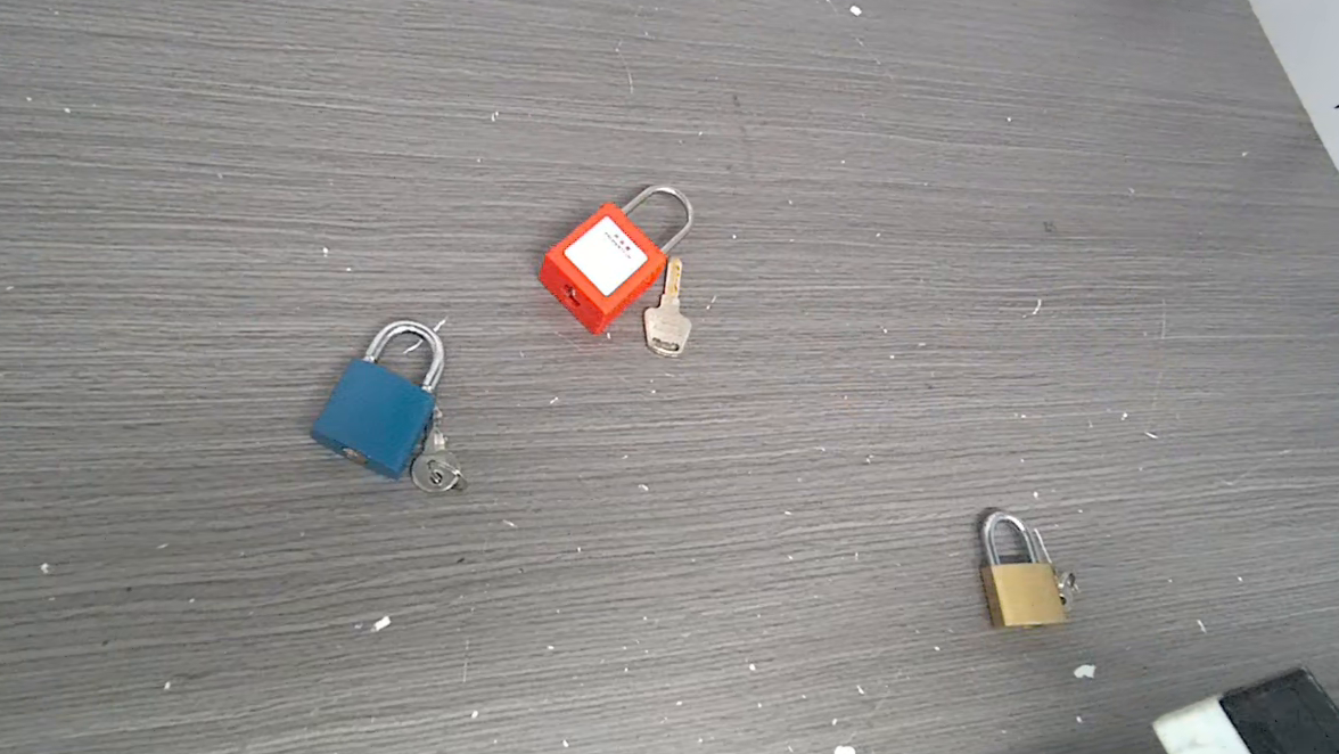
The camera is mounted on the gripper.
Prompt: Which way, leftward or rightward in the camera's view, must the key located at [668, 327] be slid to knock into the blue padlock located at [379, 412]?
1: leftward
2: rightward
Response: 1

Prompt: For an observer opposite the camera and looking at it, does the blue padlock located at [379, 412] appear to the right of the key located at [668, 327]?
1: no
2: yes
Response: 2

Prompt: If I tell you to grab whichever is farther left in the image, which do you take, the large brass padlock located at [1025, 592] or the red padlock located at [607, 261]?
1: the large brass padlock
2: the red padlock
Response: 2

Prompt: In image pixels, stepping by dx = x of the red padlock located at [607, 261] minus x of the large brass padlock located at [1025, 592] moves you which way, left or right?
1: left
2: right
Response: 1

